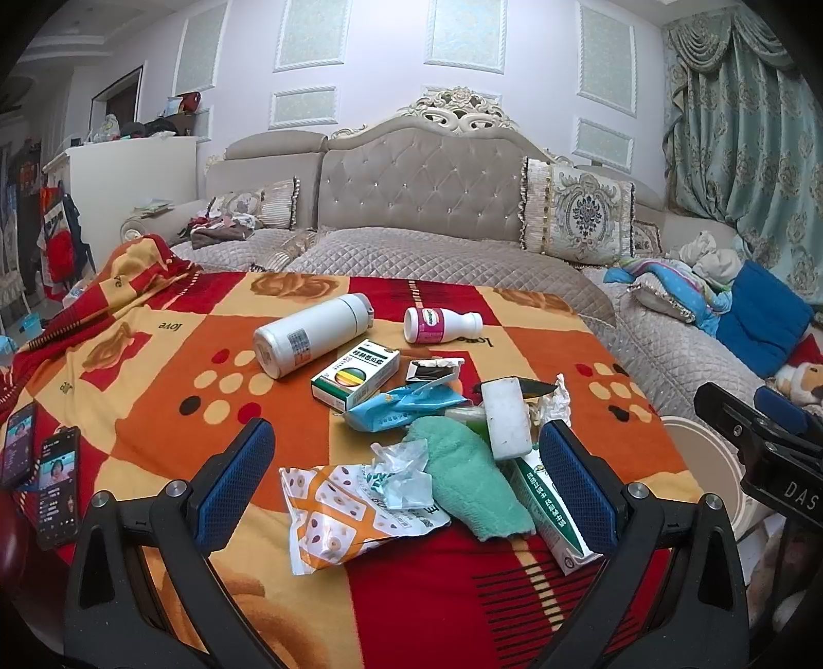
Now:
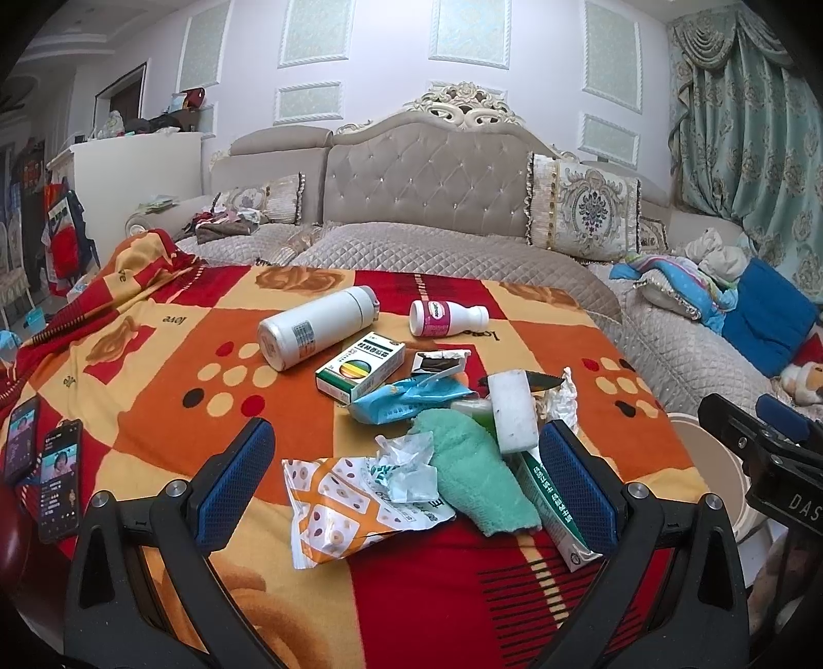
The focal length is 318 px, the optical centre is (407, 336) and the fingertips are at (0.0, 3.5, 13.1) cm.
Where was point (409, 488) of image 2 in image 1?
[404, 495]
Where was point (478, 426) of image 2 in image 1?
[472, 433]
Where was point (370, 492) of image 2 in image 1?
[366, 499]
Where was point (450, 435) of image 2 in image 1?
[444, 442]
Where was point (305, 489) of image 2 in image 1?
[302, 497]
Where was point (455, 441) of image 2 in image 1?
[450, 448]
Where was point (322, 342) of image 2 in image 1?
[317, 350]
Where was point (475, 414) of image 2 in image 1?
[469, 421]
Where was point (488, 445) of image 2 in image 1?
[482, 452]
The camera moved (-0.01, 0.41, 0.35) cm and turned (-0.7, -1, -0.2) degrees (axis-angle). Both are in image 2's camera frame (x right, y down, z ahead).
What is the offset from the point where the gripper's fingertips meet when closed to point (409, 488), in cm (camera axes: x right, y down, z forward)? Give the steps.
Same point in image 1: (404, 495)
Lens distortion: small
Corrected for the turn = (404, 495) rotated by (0.7, 1, 0.2) degrees = (409, 490)
Disparity in y = 490 - 488 = 2 px, too small to triangulate
Depth by eye ≈ 19.3 cm
Right of the camera ≈ 0.1 cm
Down from the camera ≈ 10.1 cm
From the fingertips = (right, down, depth) - fingertips = (0.1, 10.1, 19.3) - (0.0, 3.5, 13.1) = (0.1, 6.6, 6.2) cm
Between the fingers? no
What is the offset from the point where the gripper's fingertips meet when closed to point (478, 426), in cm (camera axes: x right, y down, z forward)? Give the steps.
Same point in image 1: (472, 433)
Lens distortion: small
Corrected for the turn = (472, 433) rotated by (0.7, 1, 0.2) degrees = (477, 429)
Disparity in y = 429 - 426 = 3 px, too small to triangulate
Depth by eye ≈ 24.2 cm
Right of the camera ≈ 5.6 cm
Down from the camera ≈ 7.2 cm
From the fingertips = (right, down, depth) - fingertips = (5.6, 7.2, 24.2) - (0.0, 3.5, 13.1) = (5.6, 3.7, 11.1) cm
Between the fingers? no
